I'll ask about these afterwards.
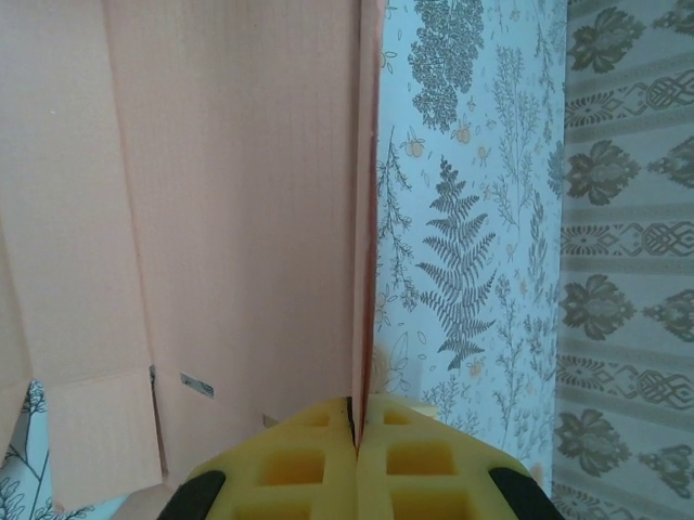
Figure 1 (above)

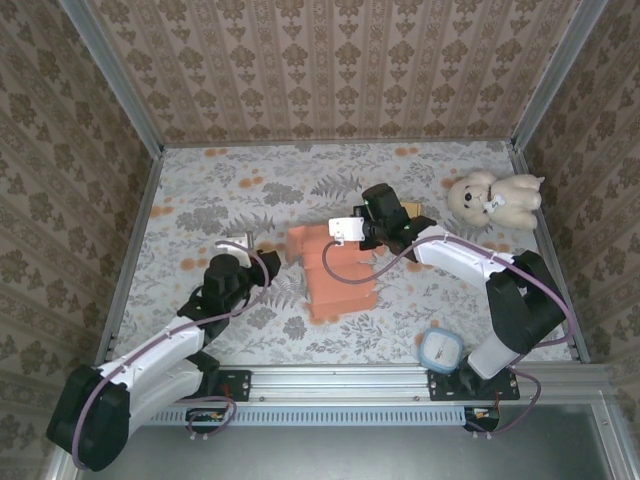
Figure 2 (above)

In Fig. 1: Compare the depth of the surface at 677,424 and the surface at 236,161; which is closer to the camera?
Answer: the surface at 236,161
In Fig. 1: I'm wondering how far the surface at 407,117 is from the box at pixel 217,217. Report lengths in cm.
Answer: 19 cm
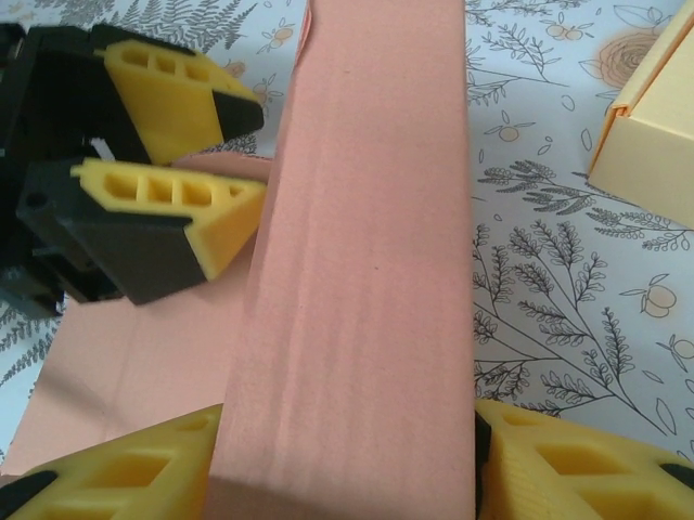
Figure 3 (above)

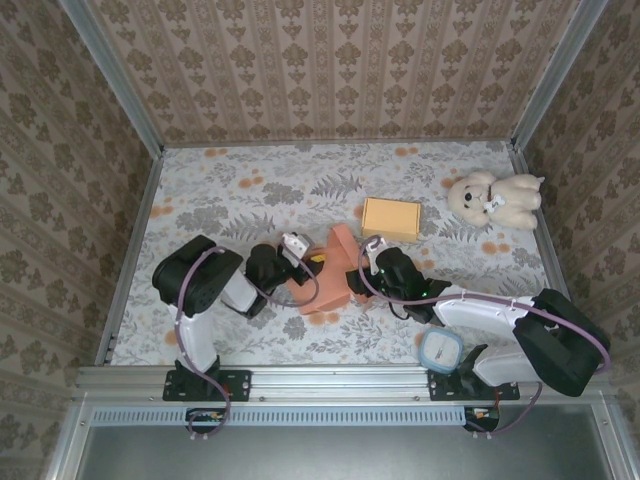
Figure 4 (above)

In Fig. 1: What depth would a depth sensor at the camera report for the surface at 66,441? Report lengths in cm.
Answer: 16 cm
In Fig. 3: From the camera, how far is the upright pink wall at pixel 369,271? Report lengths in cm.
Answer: 8 cm
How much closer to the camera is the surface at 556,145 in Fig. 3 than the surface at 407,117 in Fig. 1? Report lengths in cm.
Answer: 8 cm
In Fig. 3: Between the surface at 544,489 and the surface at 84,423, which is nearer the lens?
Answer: the surface at 544,489
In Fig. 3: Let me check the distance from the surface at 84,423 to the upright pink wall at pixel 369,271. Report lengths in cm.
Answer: 17 cm
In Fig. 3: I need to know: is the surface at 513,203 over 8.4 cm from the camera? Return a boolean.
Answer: true
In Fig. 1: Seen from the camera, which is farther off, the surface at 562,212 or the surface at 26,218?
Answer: the surface at 562,212
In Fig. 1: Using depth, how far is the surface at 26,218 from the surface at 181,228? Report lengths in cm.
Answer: 5 cm
